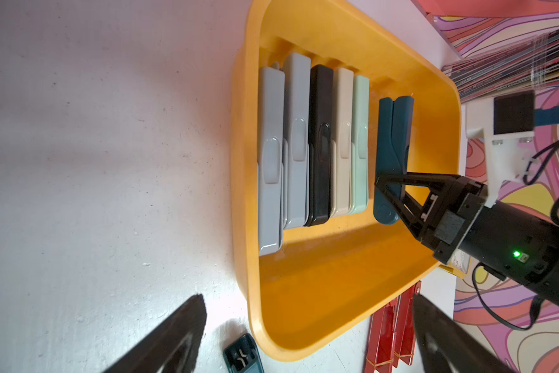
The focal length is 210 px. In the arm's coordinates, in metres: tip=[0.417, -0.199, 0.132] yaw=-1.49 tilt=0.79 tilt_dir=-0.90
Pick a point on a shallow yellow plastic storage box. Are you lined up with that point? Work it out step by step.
Shallow yellow plastic storage box: pixel (345, 263)
Spot straight below the gripper: (258, 272)
Offset right in the picture ≈ 0.147 m
Offset up in the picture ≈ -0.051 m (measured parallel to the ground, though from here the point appears above the landing spot)
Picture right, in the arm's axes = (cos(yaw), sin(yaw)) = (cos(-1.49), sin(-1.49)) = (0.081, -0.997)
Picture up, in the arm's axes = (-sin(yaw), cos(yaw)) = (0.997, 0.081)
Move = offset right · picture right + offset up · picture up = 0.147 · (0.081, -0.997) + (-0.051) · (0.997, 0.081) = (-0.039, -0.151) m
New position = tip + move = (0.417, -0.199) + (-0.039, -0.151) = (0.378, -0.350) m
Distance to move = √((-0.039)² + (-0.151)²) = 0.156 m
Lined up (within 0.02 m)? 0.156 ≥ 0.02, so no
